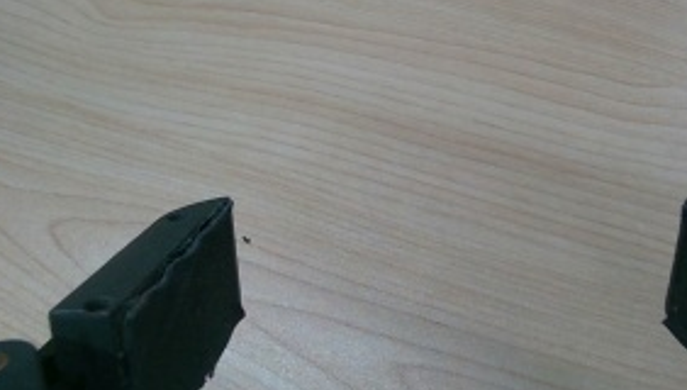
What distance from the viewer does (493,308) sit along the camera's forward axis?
5.39 inches

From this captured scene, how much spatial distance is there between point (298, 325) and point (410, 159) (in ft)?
0.208

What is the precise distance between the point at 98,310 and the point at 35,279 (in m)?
0.113

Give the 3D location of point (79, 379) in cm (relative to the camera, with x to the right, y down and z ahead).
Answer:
(-3.1, 2.2, 6.7)

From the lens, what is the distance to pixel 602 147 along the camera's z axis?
0.536 feet

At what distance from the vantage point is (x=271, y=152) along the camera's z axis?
180 millimetres

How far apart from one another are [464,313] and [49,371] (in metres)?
0.098

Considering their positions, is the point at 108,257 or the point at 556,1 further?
the point at 556,1

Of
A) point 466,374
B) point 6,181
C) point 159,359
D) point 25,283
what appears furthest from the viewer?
point 6,181

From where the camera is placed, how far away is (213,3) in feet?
0.771

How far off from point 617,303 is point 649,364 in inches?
0.66

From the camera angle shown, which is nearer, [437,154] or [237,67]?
[437,154]

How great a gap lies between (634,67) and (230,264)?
165 mm

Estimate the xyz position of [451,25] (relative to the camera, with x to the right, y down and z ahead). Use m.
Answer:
(0.044, -0.068, 0.209)

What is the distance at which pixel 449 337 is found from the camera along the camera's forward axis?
134mm

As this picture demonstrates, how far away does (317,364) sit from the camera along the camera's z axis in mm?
135

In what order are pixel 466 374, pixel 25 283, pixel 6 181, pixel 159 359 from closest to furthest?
pixel 159 359
pixel 466 374
pixel 25 283
pixel 6 181

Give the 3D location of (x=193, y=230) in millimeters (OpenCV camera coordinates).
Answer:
(-22, 5, 84)

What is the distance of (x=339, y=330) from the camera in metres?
0.140

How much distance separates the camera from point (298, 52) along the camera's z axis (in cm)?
20.9

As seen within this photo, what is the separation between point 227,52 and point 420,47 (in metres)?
0.076

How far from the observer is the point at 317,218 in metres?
0.162

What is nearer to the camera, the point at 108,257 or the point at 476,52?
the point at 108,257
